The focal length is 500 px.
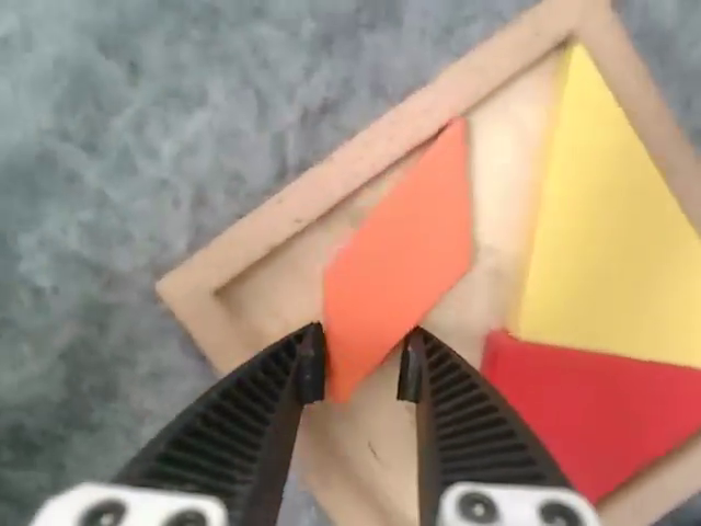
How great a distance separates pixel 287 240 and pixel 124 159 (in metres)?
0.044

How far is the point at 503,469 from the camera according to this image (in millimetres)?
82

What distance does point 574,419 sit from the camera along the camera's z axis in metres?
0.124

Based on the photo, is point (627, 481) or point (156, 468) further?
point (627, 481)

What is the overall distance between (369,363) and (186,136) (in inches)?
2.82

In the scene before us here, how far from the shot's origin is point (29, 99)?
0.120 m

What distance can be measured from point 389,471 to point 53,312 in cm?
9.3

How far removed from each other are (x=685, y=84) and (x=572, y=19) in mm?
37

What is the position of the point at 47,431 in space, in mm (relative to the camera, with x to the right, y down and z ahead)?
(-74, 43, 124)

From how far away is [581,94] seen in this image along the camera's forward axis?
11.6 cm

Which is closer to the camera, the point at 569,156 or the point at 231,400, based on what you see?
the point at 231,400

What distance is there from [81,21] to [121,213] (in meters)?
0.047

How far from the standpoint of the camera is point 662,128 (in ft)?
0.385

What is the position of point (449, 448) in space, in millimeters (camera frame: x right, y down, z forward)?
(18, 33, 86)

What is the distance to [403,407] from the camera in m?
0.130

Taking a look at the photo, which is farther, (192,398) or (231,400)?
(192,398)

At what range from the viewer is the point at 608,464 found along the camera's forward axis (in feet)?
0.410

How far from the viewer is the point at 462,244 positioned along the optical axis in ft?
0.405

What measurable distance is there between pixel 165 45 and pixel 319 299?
2.84 inches

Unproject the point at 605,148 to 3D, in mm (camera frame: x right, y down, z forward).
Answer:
(61, -25, 117)

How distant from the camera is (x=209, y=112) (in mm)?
122
